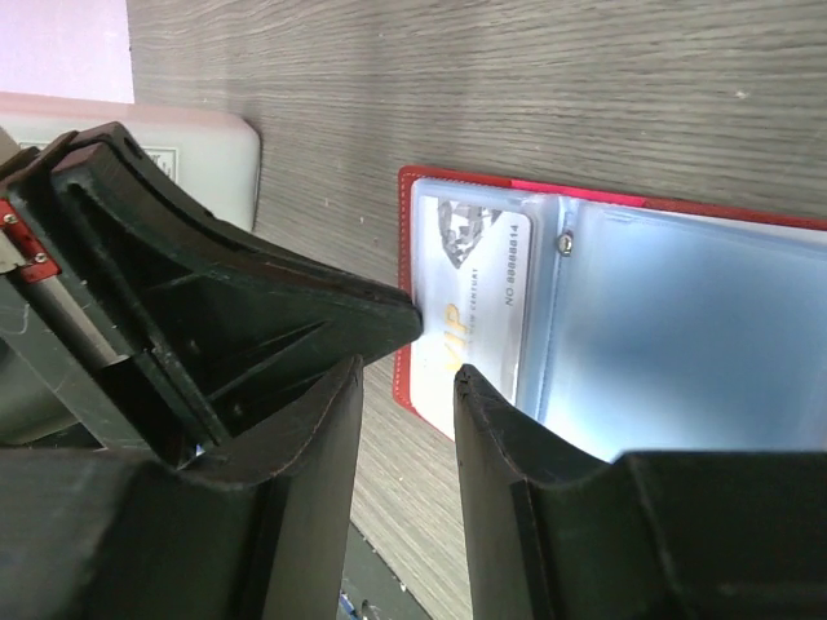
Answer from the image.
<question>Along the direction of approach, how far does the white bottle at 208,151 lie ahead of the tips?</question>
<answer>approximately 17.9 cm</answer>
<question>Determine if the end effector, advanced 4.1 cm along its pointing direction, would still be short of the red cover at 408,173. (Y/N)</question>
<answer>Y</answer>
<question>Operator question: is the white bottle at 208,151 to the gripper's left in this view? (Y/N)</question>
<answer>Y</answer>
